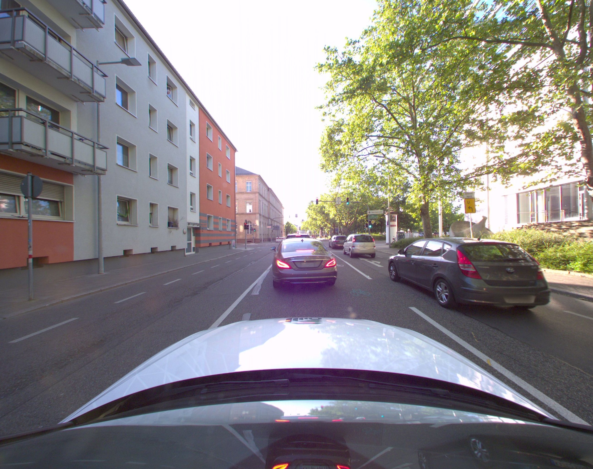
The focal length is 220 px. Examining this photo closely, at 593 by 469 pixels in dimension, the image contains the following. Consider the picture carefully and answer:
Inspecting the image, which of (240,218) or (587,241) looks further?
(240,218)

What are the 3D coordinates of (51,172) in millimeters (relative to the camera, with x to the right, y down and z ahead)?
(-8447, -2028, 7534)

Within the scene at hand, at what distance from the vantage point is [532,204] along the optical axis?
21357 mm

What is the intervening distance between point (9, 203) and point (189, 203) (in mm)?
10094

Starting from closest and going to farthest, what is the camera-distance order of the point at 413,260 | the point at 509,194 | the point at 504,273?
1. the point at 504,273
2. the point at 413,260
3. the point at 509,194

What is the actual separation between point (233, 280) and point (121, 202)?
27.3ft

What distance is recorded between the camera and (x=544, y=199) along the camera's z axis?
20811mm

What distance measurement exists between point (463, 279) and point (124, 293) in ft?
28.2

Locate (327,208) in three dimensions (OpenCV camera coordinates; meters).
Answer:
(6.61, -5.92, 53.93)

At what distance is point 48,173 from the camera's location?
292 inches

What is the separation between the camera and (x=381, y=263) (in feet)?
38.0

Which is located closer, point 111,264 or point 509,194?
point 111,264

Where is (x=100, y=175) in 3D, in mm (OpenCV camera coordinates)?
(-7643, -2157, 8451)

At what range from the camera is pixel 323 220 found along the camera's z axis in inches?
2696

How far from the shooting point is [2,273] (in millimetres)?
6393

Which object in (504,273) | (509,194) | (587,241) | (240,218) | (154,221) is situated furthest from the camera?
(240,218)

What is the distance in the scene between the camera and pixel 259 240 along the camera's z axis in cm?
4449

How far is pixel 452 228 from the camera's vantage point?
14079 millimetres

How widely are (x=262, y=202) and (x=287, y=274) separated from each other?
4457 centimetres

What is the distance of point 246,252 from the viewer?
72.6 ft

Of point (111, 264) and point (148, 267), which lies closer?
point (111, 264)

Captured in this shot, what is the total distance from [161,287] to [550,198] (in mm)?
30213

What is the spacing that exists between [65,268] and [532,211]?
3378 cm
